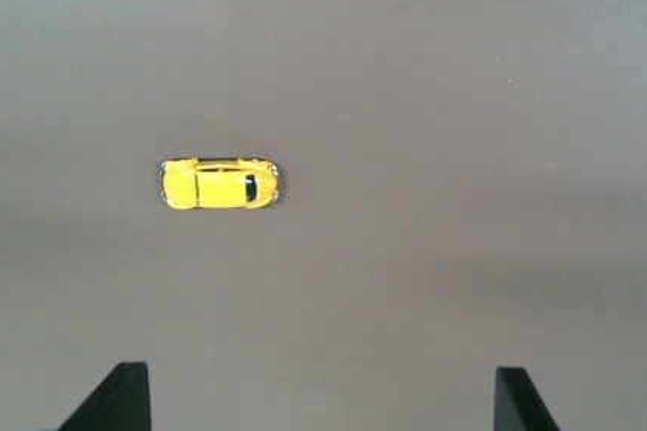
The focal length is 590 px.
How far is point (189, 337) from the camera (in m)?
0.595
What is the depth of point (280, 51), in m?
0.537
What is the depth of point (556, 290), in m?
0.582
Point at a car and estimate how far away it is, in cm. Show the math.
Pixel: (218, 183)
Endpoints: (162, 184), (279, 184)
Span in the image = 279 - 162 = 117 px
True span: about 10.7 cm
Distance from the camera = focal length * true span / span in the image = 590 * 10.7 / 117 = 54.0 cm
